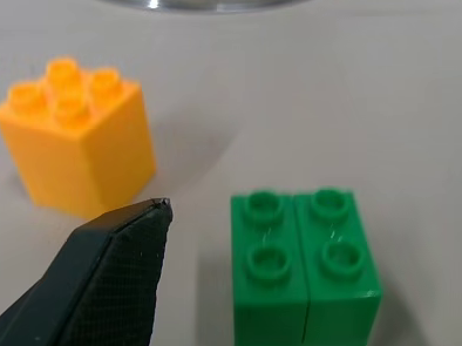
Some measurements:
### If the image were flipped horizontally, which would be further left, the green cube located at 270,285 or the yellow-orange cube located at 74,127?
The green cube.

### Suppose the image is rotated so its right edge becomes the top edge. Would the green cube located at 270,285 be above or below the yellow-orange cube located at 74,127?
Above.

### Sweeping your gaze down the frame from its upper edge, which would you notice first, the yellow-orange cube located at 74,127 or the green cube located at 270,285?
The yellow-orange cube.

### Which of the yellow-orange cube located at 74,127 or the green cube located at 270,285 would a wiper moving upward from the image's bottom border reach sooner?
The green cube.

